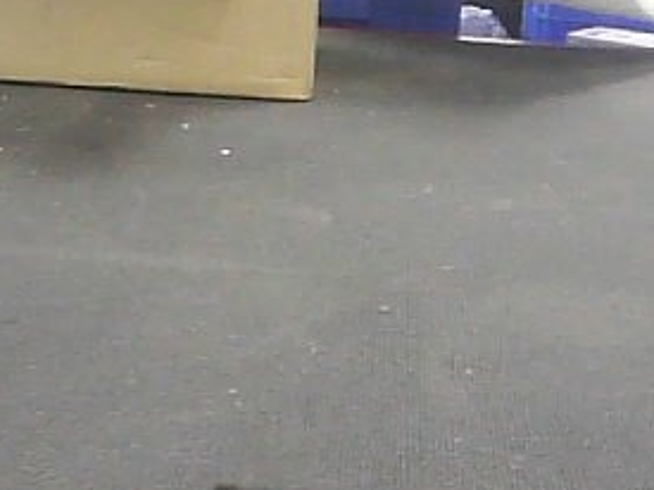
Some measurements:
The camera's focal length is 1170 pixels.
For point (586, 67) and point (124, 460), how much farther from the camera is the first?
Answer: Approx. 0.811 m.
Point (562, 86) vs point (29, 174): how much deeper into the scene is the first?
Answer: Approx. 0.385 m.
Say the depth of point (379, 353).
Answer: Approx. 0.490 m.
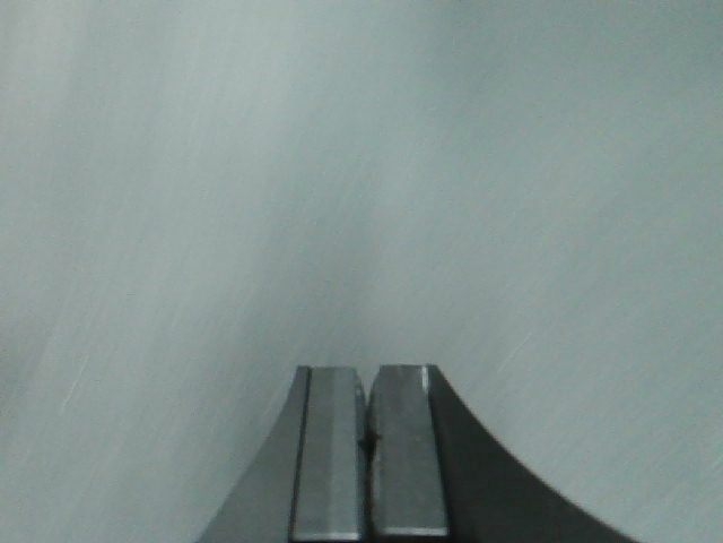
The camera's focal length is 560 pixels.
For point (253, 397) and point (359, 422), how much farther from the camera is the first?
Answer: Approx. 0.187 m.
Say the depth of point (468, 341).
Answer: Approx. 0.288 m.
